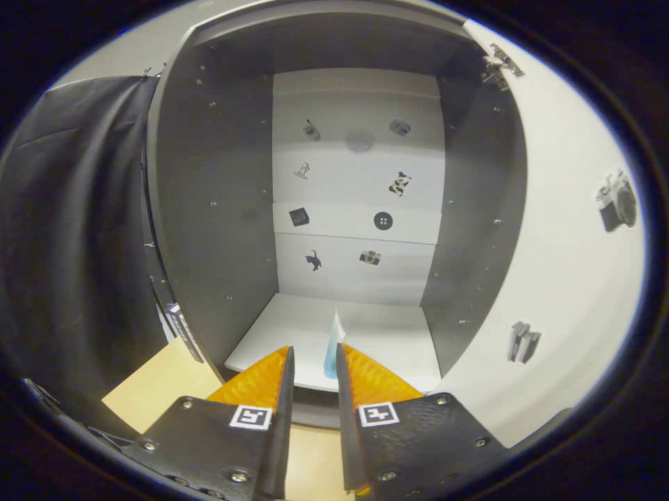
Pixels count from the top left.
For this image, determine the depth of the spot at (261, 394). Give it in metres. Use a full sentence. From the lens, the spot at (261, 394) is about 0.079 metres away.
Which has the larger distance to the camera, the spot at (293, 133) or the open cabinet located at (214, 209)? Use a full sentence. Out of the spot at (293, 133) and the open cabinet located at (214, 209), the one further from the camera is the spot at (293, 133).
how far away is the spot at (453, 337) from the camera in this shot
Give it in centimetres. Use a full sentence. The estimated depth of the spot at (453, 337) from the camera is 27.0 centimetres.
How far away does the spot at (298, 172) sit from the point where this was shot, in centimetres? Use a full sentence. The spot at (298, 172) has a depth from the camera of 42.8 centimetres.
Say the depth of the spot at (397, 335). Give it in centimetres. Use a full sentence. The spot at (397, 335) is at a depth of 37.4 centimetres.
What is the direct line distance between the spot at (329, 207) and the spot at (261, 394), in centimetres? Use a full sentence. A straight line from the spot at (329, 207) to the spot at (261, 394) would be 40.4 centimetres long.
